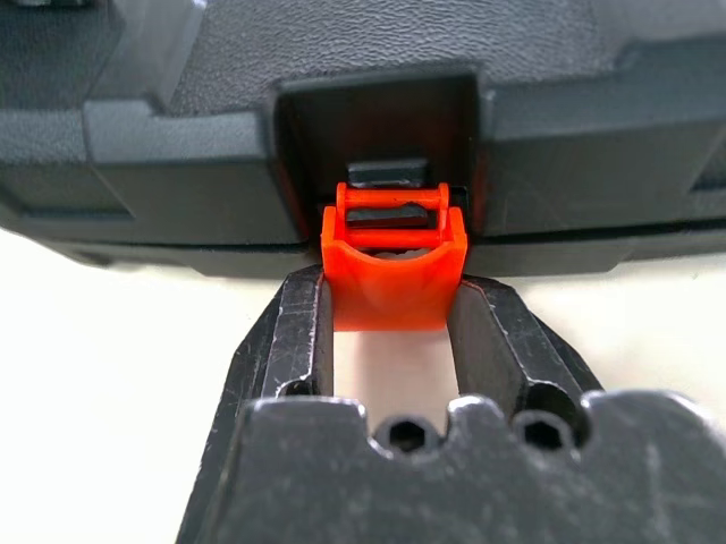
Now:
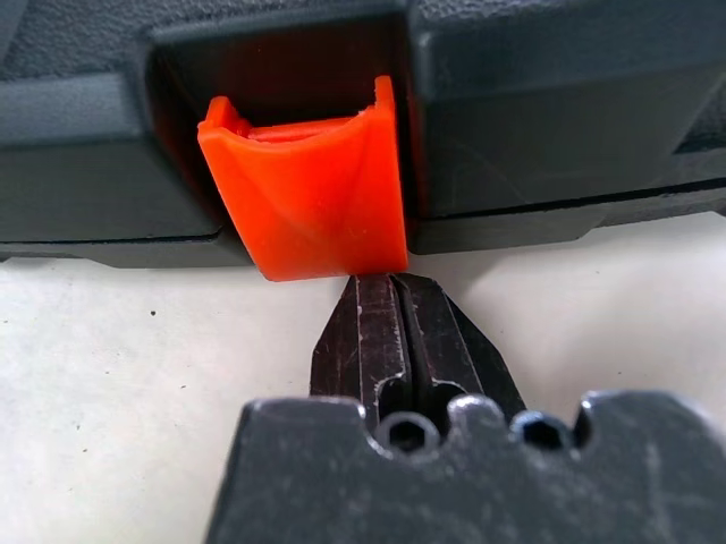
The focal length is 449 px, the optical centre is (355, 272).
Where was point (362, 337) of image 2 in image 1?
on the gripper
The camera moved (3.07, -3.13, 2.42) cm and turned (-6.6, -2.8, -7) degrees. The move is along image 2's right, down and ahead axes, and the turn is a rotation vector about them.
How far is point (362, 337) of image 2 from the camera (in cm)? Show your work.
In image 1: it moves with the camera, so can't triangulate
Estimated depth ≈ 6.8 cm
